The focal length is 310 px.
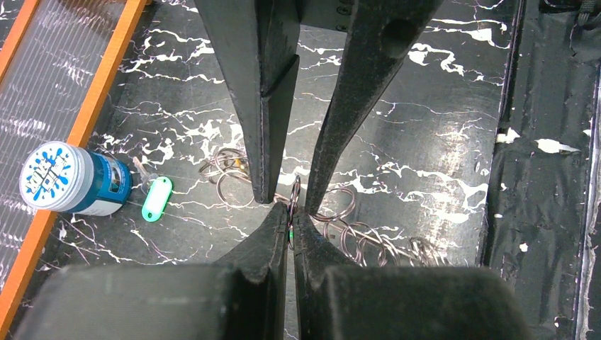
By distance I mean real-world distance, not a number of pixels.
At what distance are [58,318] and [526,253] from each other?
307mm

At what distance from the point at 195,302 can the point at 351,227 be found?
0.257 meters

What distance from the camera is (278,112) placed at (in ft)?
0.360

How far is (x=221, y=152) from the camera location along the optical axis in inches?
12.67

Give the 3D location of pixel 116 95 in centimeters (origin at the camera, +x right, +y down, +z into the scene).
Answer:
(-21.7, -9.4, 37.0)

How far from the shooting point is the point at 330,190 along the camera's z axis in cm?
28.8

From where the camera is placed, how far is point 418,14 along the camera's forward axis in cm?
6.7

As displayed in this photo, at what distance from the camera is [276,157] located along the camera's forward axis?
0.119 meters

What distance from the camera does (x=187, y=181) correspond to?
32.3 cm

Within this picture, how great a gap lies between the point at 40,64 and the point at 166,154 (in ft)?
0.779

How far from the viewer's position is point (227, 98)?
1.100 feet

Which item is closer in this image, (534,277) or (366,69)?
(366,69)

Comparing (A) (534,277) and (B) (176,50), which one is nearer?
(A) (534,277)

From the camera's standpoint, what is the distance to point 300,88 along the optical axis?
0.319 metres

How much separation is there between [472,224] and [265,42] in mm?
247

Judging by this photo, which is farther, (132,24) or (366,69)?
(132,24)

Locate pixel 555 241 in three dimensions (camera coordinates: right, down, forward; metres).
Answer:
(0.210, 0.055, 0.243)

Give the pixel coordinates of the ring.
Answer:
(293, 202)
